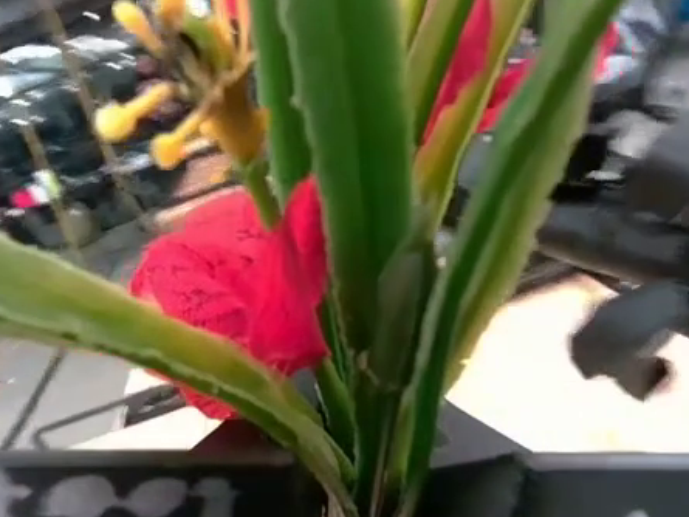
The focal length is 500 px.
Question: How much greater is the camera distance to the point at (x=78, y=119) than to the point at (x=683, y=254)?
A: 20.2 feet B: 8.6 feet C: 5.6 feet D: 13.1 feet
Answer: D

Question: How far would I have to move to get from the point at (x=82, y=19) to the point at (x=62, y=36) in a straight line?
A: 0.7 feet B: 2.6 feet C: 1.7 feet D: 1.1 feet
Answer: A

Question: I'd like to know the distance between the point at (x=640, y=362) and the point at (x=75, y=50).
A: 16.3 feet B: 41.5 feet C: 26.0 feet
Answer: A

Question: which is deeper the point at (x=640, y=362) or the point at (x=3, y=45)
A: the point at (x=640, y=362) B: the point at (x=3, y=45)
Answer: B

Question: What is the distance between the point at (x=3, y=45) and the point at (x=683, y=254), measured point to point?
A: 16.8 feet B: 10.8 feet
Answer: A

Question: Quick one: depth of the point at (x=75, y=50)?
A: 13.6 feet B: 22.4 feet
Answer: A

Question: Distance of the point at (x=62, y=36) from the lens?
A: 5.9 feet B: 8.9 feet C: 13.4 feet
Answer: C

